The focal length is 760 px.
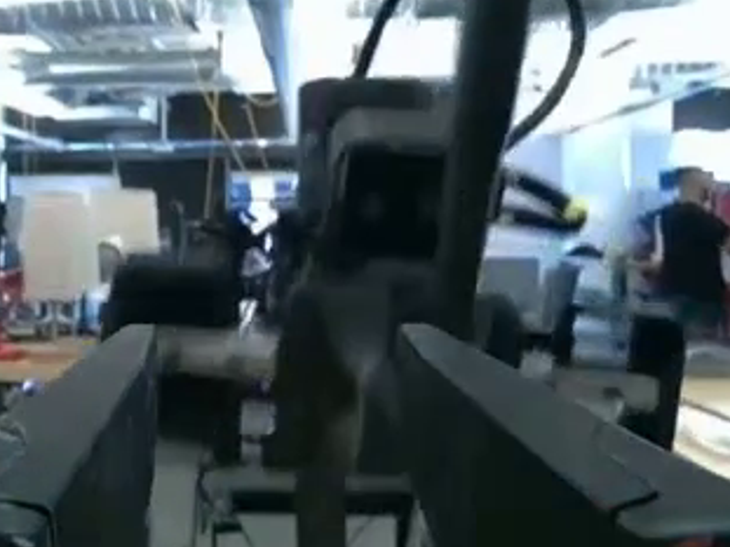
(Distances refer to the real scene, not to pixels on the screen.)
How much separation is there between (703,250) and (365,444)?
4354 mm

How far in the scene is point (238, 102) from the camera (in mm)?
5315

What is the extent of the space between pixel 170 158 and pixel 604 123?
2860 mm

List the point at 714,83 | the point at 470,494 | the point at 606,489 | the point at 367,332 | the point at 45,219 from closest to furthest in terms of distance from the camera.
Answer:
1. the point at 606,489
2. the point at 470,494
3. the point at 367,332
4. the point at 45,219
5. the point at 714,83

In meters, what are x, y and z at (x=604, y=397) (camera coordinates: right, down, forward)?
(0.073, 0.038, 0.258)

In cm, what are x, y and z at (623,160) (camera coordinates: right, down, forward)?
(153.3, -69.3, 493.8)

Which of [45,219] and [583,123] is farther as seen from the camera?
[583,123]

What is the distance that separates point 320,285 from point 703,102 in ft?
17.11

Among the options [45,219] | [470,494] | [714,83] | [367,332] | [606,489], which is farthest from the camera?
[714,83]

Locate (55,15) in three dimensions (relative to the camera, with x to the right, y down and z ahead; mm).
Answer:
(-1841, -1547, 4227)

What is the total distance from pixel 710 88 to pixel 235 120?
9.761 ft

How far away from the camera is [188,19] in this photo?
439.0cm

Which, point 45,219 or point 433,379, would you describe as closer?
point 433,379

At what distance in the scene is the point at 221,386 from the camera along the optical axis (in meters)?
0.25

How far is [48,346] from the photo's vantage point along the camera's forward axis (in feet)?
6.79

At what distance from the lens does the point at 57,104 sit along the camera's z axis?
504.2 centimetres

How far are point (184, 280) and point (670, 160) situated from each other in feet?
16.63

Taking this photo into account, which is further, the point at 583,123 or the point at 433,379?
the point at 583,123

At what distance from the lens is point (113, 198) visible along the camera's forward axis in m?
2.30

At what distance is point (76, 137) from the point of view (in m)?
5.12

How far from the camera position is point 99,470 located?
0.217 feet

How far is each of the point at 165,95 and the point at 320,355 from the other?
5305 millimetres

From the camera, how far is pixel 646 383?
10.47 inches
